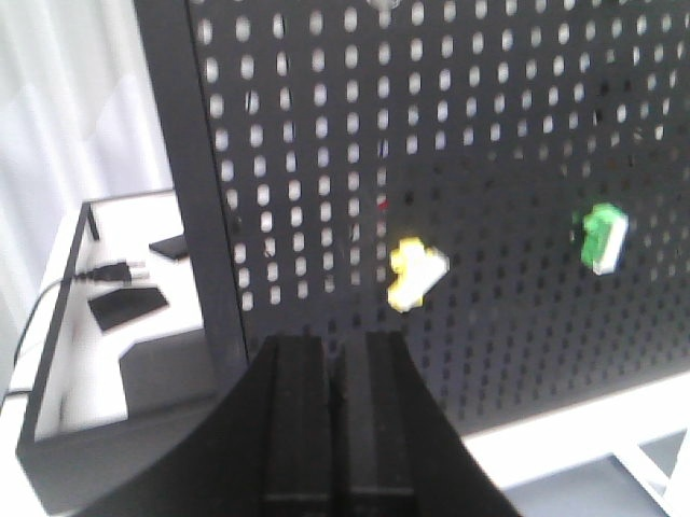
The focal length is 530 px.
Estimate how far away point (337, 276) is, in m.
0.300
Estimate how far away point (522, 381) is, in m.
0.390
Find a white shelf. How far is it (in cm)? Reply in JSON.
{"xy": [95, 372], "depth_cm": 47.1}
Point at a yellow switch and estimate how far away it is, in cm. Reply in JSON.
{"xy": [415, 270], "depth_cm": 29.6}
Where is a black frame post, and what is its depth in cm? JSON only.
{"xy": [189, 173], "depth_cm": 24.8}
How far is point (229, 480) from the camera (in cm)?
6.6
